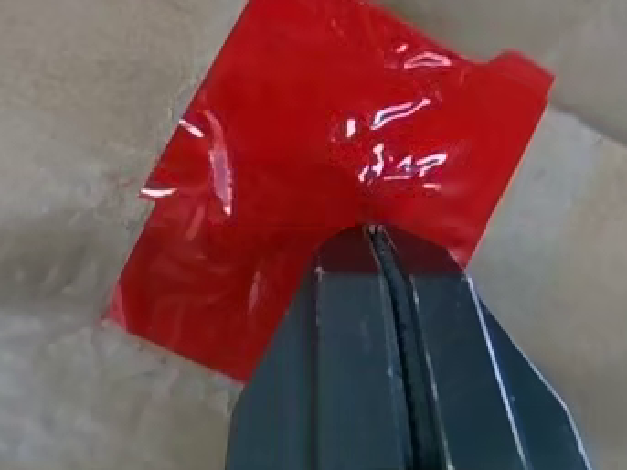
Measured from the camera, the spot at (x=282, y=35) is 10.1 cm away.
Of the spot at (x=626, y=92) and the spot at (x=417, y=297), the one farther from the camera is the spot at (x=626, y=92).
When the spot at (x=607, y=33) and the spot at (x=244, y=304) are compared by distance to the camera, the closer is the spot at (x=244, y=304).
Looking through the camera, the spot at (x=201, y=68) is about 10.0 cm away.
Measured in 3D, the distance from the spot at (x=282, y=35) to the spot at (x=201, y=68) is 1.2 cm.
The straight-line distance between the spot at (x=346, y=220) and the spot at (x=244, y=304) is 1.9 cm.
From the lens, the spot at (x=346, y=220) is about 10.4 cm away.
